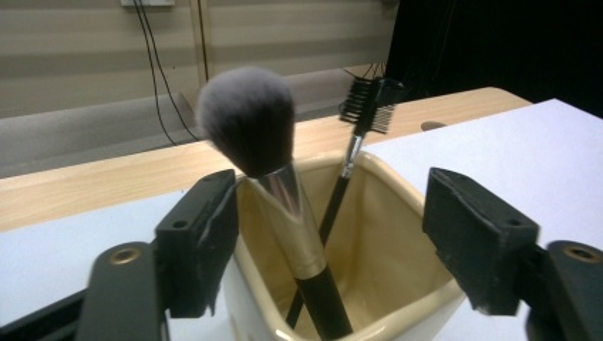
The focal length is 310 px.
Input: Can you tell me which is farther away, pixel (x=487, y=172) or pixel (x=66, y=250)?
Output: Pixel (x=487, y=172) is more distant.
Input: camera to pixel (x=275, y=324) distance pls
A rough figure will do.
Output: The camera is 84 millimetres from pixel (x=275, y=324).
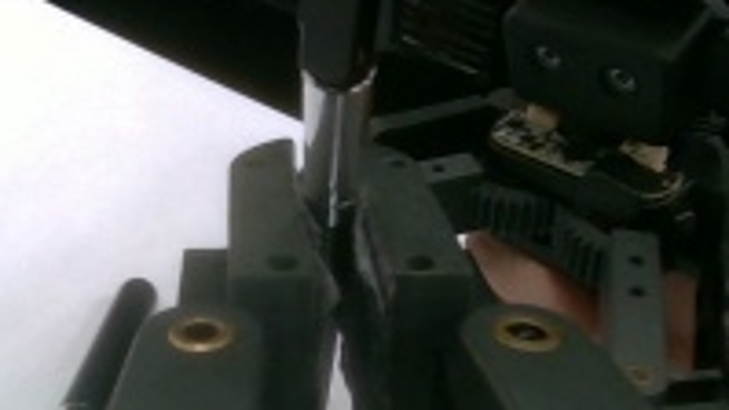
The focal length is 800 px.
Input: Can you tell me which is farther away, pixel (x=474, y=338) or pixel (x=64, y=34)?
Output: Pixel (x=64, y=34) is more distant.
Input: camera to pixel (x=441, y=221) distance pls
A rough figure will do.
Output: The camera is 89 millimetres from pixel (x=441, y=221).
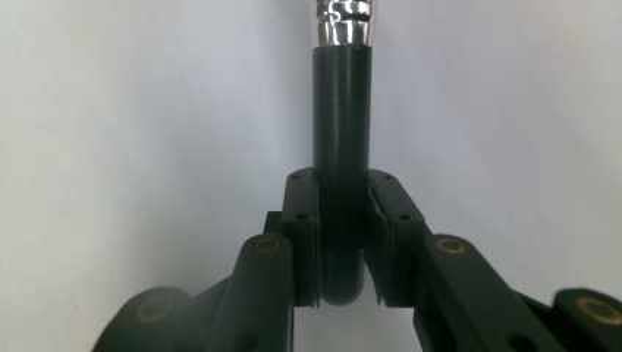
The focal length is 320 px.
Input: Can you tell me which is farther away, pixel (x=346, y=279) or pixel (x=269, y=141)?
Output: Pixel (x=269, y=141) is more distant.
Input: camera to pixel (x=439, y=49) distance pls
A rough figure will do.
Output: The camera is 136 millimetres from pixel (x=439, y=49).
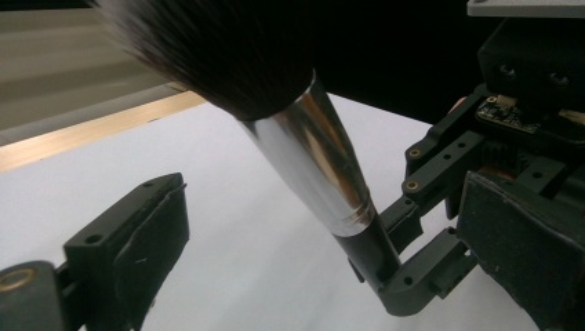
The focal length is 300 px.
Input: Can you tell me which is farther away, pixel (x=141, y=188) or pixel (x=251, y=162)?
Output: Pixel (x=251, y=162) is more distant.
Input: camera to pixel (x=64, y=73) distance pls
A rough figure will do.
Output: The camera is 1222 millimetres from pixel (x=64, y=73).
